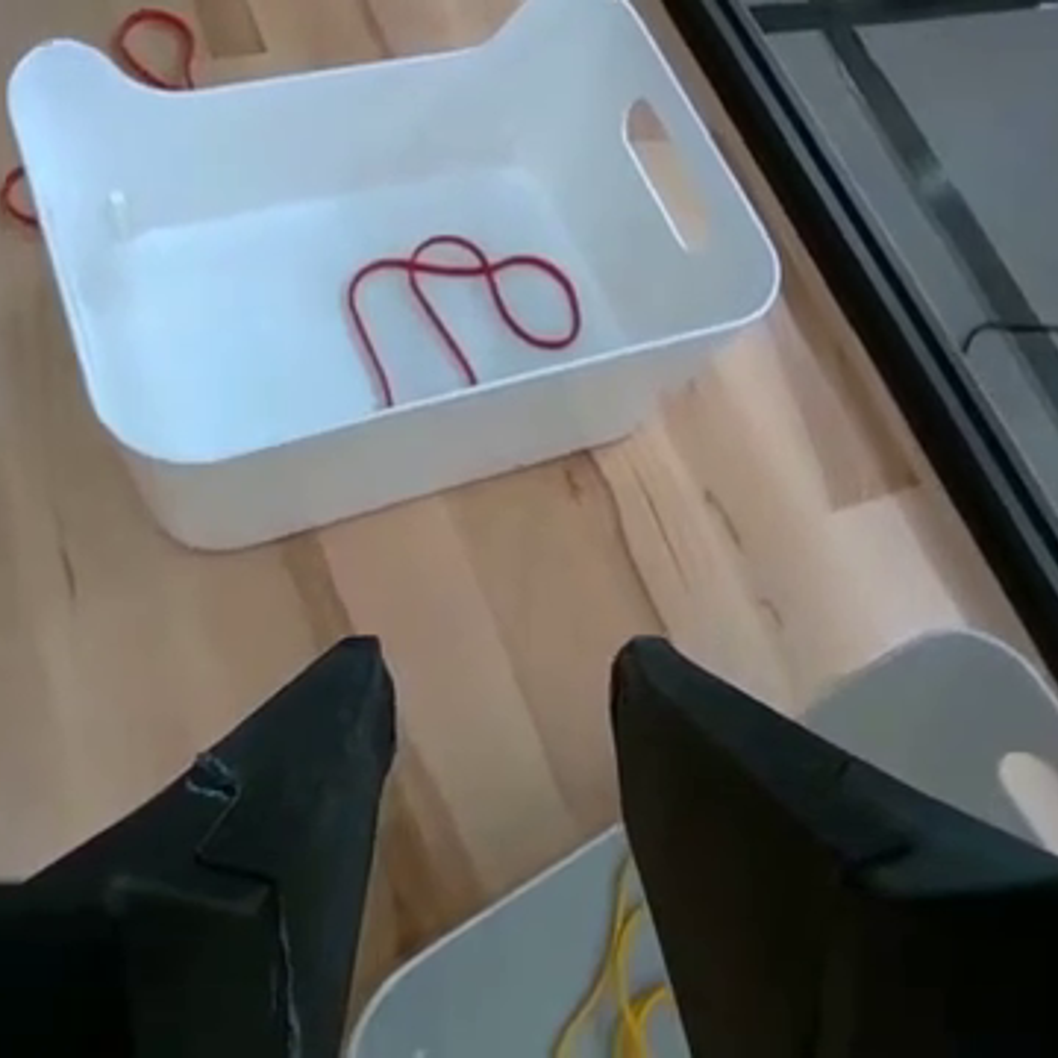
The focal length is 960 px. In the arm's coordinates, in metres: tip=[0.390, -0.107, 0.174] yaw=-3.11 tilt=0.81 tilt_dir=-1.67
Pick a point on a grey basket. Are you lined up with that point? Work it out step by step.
Grey basket: at (956, 750)
Spot straight below the gripper: (380, 862)
Gap right in the picture: about 0.156 m
Gap up in the picture: about 0.028 m
Picture right, in the arm's axes = (cos(yaw), sin(yaw)) = (cos(-3.11), sin(-3.11)) = (-1.000, -0.032)
Picture up, in the arm's axes = (-sin(yaw), cos(yaw)) = (0.032, -1.000)
Move = gap right * picture right + gap up * picture up = 0.156 * (-1.000, -0.032) + 0.028 * (0.032, -1.000) = (-0.155, -0.033) m
Target = tip + move = (0.390, -0.107) + (-0.155, -0.033) = (0.235, -0.140) m
Distance to move = sqrt((-0.155)^2 + (-0.033)^2) = 0.158 m
Lined up (within 0.02 m)? 0.158 >= 0.02, so no
